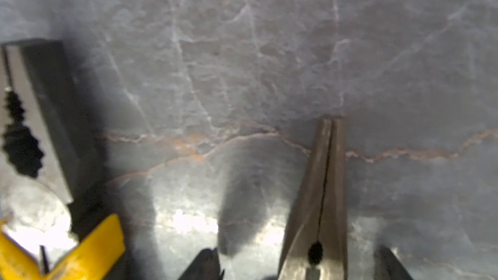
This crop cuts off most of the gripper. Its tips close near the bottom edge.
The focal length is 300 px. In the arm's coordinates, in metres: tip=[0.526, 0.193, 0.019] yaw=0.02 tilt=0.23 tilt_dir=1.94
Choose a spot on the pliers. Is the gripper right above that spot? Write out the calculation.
Pliers: pixel (58, 247)
Going straight down, the gripper lands at: (293, 269)
Gap right in the picture ≈ -0.069 m
Gap up in the picture ≈ 0.010 m
Picture right, in the arm's axes = (cos(yaw), sin(yaw)) = (cos(0.02), sin(0.02)) = (1.000, 0.020)
Picture up, in the arm's axes = (-sin(yaw), cos(yaw)) = (-0.020, 1.000)
Move = gap right * picture right + gap up * picture up = -0.069 * (1.000, 0.020) + 0.010 * (-0.020, 1.000) = (-0.069, 0.009) m
Target = tip + move = (0.526, 0.193) + (-0.069, 0.009) = (0.457, 0.202) m
Length of the move = sqrt((-0.069)^2 + 0.009^2) = 0.070 m
Lined up (within 0.02 m)? 0.070 >= 0.02, so no
